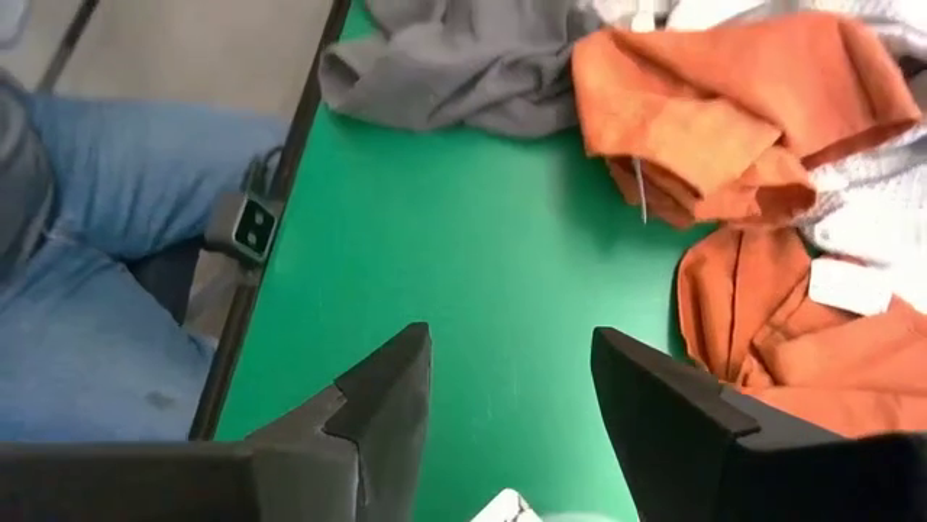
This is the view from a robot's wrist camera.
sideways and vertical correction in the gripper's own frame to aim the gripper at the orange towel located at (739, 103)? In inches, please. 7 inches to the right and 2 inches up
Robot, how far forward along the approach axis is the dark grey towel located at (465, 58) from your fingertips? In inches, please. 13 inches
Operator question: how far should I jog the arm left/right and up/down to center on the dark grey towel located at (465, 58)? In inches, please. 1 inch to the left and 3 inches up
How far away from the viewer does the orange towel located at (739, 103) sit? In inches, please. 13 inches
